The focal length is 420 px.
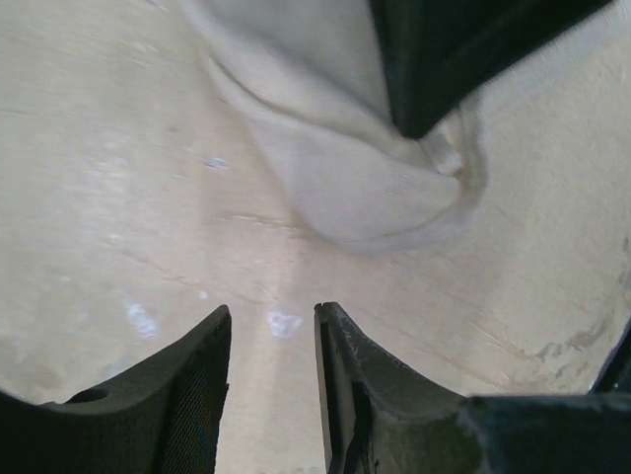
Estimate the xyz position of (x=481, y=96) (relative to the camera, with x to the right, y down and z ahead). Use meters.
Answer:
(0.070, -0.060, 0.182)

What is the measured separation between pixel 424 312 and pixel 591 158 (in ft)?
0.341

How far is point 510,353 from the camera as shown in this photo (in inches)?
9.01

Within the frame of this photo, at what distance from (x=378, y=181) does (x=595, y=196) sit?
114 mm

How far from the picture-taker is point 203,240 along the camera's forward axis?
19.3 centimetres

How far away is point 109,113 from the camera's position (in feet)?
0.562

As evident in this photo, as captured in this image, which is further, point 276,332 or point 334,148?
point 276,332

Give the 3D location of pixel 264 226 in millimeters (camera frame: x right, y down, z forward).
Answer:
(-23, -5, 193)

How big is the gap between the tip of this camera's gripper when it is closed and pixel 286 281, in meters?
0.056

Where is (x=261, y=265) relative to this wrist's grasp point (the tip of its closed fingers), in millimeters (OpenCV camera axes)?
(-13, -13, 52)

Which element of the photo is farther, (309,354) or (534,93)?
(309,354)

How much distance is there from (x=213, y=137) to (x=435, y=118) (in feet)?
0.295

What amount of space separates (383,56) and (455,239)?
3.79 inches

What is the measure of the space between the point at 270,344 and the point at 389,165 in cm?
10.9

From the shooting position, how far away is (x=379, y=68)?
0.563ft

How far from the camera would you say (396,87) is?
145mm

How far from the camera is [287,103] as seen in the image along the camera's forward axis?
0.519ft

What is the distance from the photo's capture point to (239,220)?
19.1cm

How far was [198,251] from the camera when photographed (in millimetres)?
195

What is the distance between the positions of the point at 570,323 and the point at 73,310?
25.3cm

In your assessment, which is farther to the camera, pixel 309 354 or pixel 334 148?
pixel 309 354

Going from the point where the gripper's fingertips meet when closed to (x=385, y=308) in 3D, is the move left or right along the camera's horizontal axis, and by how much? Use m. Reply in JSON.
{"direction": "right", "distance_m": 0.047}

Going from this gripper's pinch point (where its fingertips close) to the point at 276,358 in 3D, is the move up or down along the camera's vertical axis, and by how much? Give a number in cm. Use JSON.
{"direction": "down", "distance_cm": 3.6}

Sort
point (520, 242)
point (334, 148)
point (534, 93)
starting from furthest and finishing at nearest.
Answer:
1. point (520, 242)
2. point (534, 93)
3. point (334, 148)

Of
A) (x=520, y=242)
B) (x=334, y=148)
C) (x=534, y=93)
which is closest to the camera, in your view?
(x=334, y=148)

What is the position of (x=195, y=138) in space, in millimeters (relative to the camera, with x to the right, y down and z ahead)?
(-51, -41, 178)

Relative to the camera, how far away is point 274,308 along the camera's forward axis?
0.682 feet
